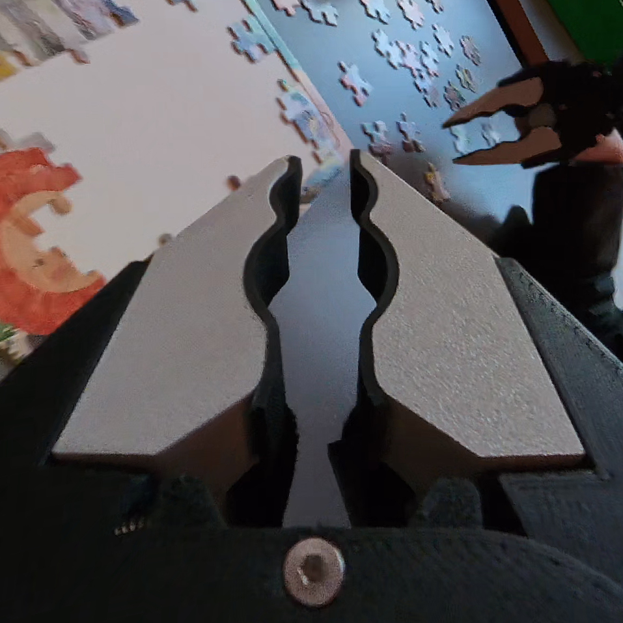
Prompt: i need the depth for the spot at column 200, row 277
[cm] Roughly is fine. Digits only.
Response: 9

Prompt: What distance is there between the spot at column 408, row 229 and the spot at column 138, row 329 (cm)? Roughly is fine. Digits only.
Response: 5

Prompt: What's the range from the camera to the spot at column 66, row 31 (cm)? Roughly is fine. Digits only.
Response: 28

Prompt: Is the spot at column 437, row 284 more distant from the camera than 21 centimeters? Write 1 for yes and 0 for no.
Response: 0

